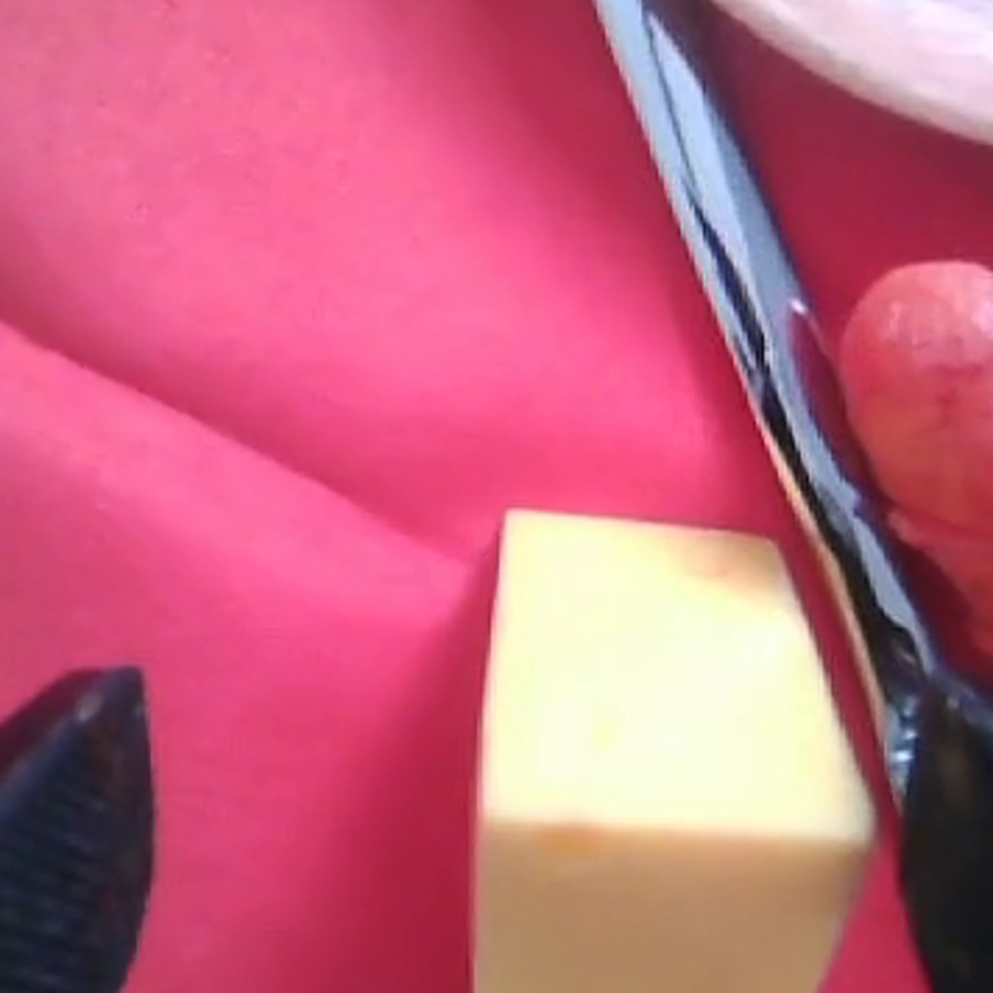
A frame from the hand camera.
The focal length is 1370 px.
1. For the fingertips to meet the cloth @ 154,230, what sideways, vertical and forward/back shift is required? In cm, please. Use signs: + is right and down and forward.
-4.4, -3.5, 5.3
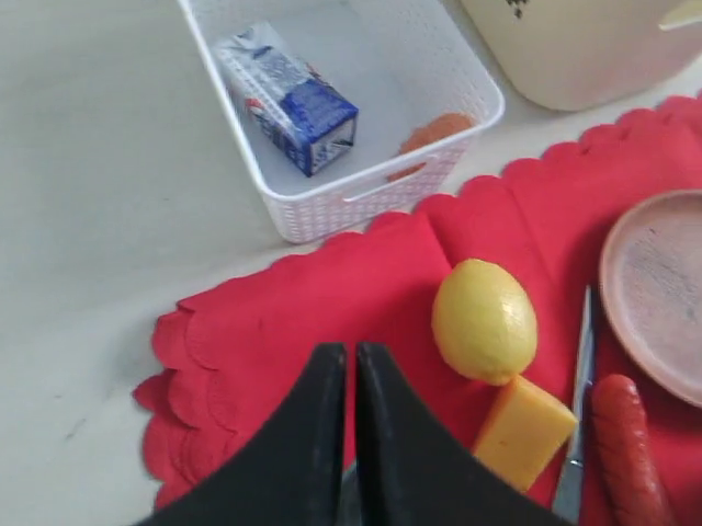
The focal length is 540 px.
2. For the fingertips to meet the red sausage @ 637,492, what sideways, vertical and forward/back shift is required? In cm, please. Positive means right and down and forward.
15.0, 15.4, 12.1
